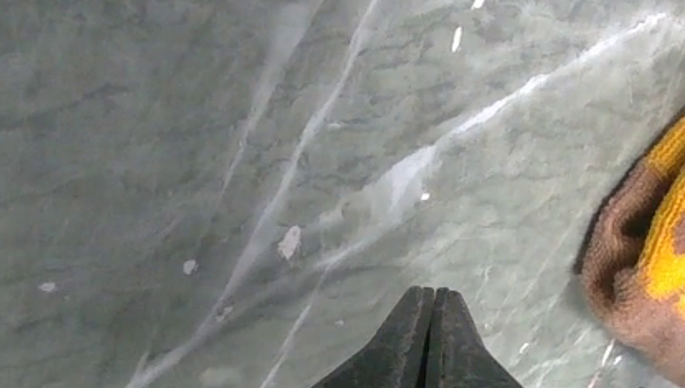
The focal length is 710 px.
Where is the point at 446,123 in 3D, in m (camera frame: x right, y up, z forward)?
(0.023, 0.015, 0.151)

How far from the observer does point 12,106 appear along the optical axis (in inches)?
4.34

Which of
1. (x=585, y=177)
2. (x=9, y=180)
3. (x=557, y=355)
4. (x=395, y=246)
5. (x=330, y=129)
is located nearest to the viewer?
(x=9, y=180)

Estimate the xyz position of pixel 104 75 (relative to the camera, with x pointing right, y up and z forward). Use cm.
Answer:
(-3.5, 1.8, 11.4)

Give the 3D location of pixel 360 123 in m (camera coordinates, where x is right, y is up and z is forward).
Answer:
(0.004, 0.014, 0.141)

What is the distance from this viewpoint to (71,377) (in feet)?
0.445

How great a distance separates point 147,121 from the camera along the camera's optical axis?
0.396 feet

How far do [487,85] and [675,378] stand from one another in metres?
0.141

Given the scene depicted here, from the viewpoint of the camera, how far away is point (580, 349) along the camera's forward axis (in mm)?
225

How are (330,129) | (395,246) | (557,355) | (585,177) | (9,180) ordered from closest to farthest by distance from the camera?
(9,180) → (330,129) → (395,246) → (585,177) → (557,355)

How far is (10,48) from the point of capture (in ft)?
0.350

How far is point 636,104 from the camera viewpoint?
182 mm

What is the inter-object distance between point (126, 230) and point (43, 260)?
1.3 centimetres

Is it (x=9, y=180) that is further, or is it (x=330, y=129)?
(x=330, y=129)

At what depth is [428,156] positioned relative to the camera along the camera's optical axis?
15.3cm

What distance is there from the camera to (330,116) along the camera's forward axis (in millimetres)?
137

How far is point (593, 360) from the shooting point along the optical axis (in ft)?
0.767

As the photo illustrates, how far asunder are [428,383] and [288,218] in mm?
59

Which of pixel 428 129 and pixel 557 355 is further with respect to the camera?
pixel 557 355

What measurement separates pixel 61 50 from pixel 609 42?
0.390 ft

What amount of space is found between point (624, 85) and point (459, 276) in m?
0.065

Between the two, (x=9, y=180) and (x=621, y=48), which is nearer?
(x=9, y=180)

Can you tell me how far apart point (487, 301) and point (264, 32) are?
10.0 cm
